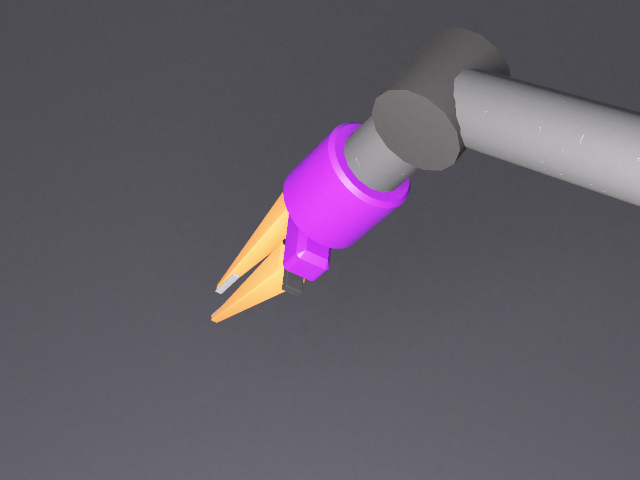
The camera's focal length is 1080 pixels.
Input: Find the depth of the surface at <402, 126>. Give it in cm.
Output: 61.7 centimetres
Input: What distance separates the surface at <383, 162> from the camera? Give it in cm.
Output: 64.7 centimetres
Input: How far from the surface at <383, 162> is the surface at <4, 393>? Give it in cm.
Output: 59.9 centimetres
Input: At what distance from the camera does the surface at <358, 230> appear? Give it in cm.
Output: 68.7 centimetres
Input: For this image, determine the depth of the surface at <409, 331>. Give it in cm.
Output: 111.0 centimetres
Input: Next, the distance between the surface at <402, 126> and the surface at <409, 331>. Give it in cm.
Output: 52.1 centimetres
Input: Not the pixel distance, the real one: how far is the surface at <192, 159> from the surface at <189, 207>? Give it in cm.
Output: 7.7 centimetres
